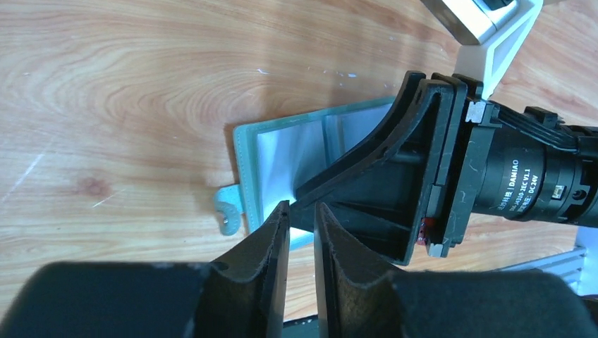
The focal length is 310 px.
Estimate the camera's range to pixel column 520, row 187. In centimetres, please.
About 15.4 cm.
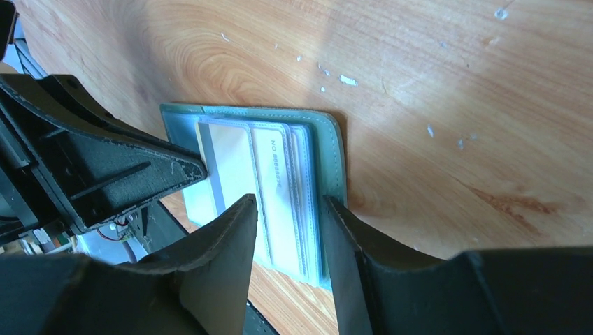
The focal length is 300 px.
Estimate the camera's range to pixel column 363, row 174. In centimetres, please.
About 13.4 cm.
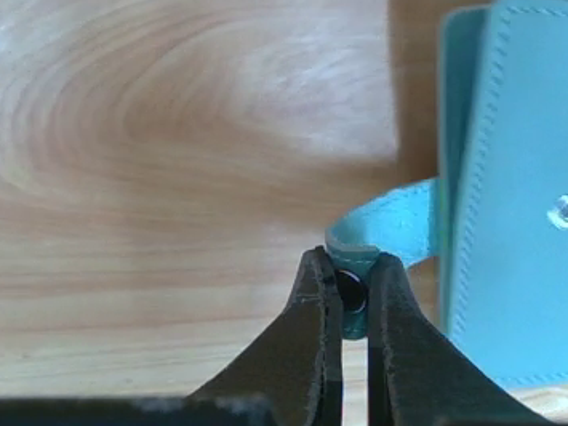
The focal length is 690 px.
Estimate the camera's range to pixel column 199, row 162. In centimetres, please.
About 16.2 cm.
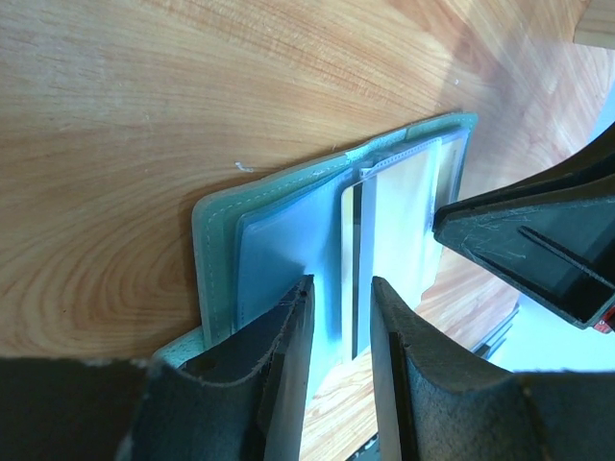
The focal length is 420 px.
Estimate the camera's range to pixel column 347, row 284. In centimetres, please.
About 16.2 cm.
